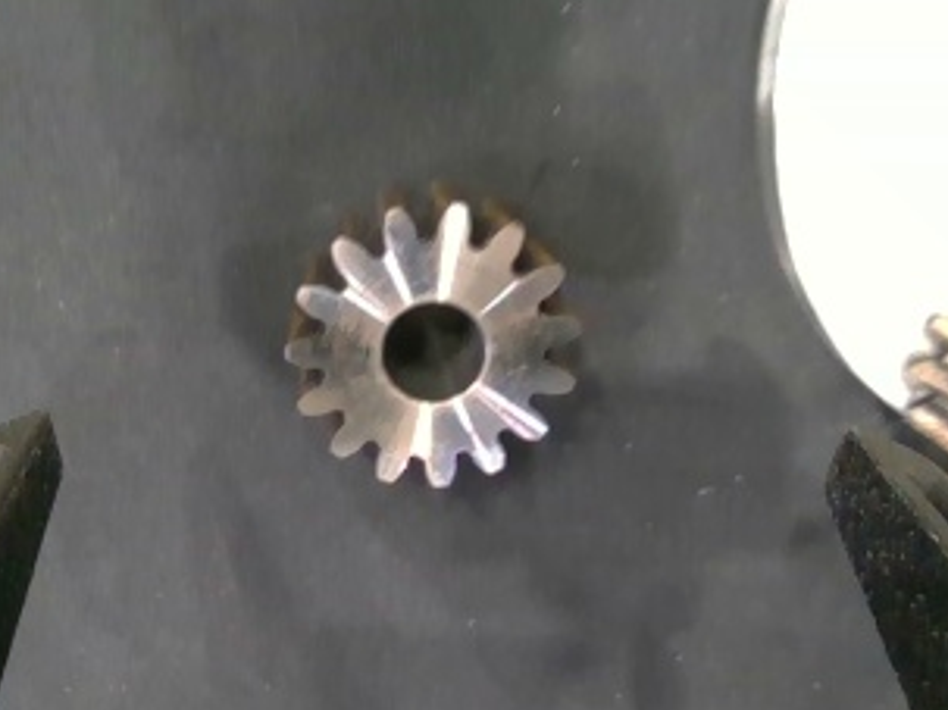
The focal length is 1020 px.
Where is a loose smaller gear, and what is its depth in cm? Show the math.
Pixel: (427, 345)
Edges: (296, 336), (549, 351)
Size in the image = √((549 − 296)² + (351 − 336)²) = 253 px
Actual size ≈ 3.8 cm
Distance from the camera = focal length × actual size / size in the image = 1020 × 3.8 / 253 = 15.3 cm
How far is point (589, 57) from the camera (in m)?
0.155
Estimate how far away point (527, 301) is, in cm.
14.8
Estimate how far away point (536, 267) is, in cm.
14.8
